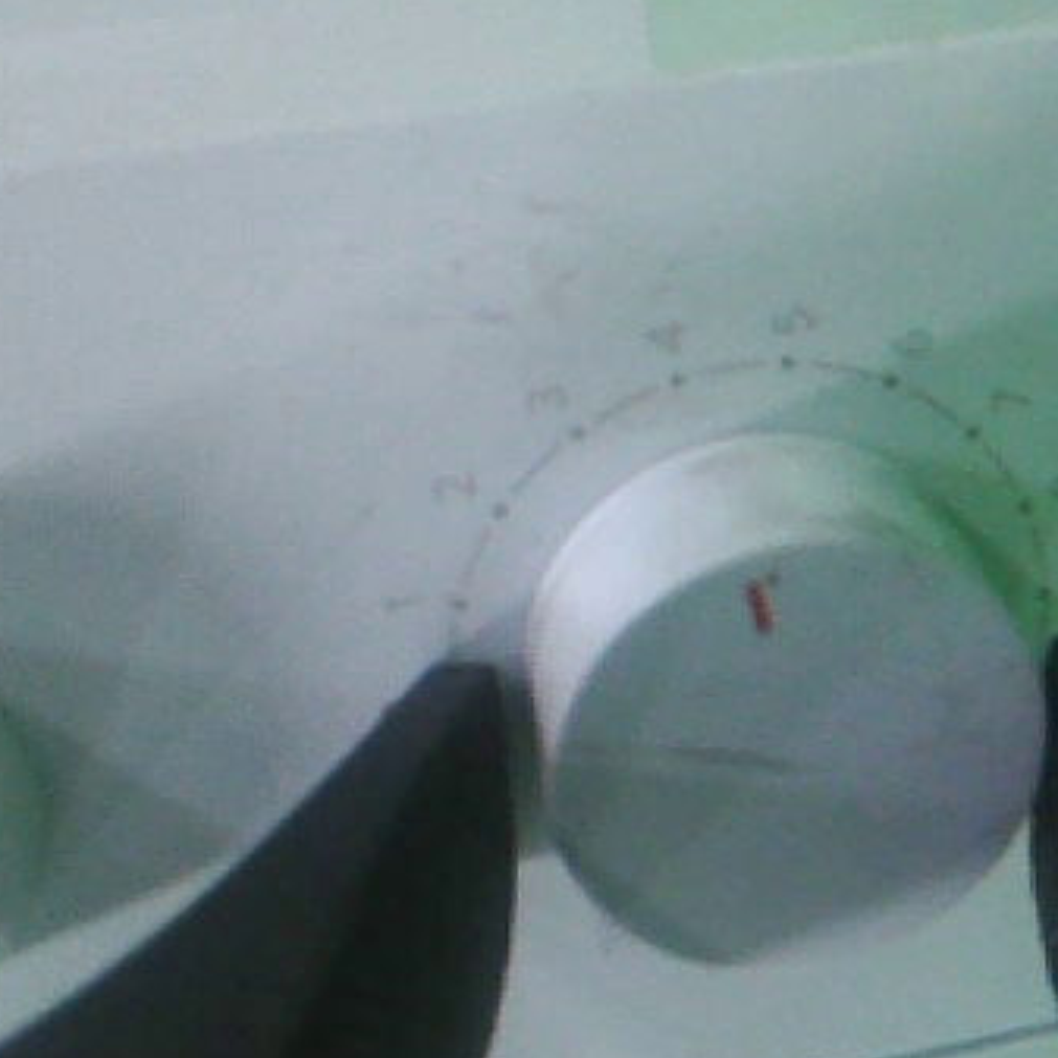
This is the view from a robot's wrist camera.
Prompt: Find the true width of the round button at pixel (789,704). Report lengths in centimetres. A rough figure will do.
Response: 3cm

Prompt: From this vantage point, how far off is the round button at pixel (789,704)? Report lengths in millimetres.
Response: 107mm

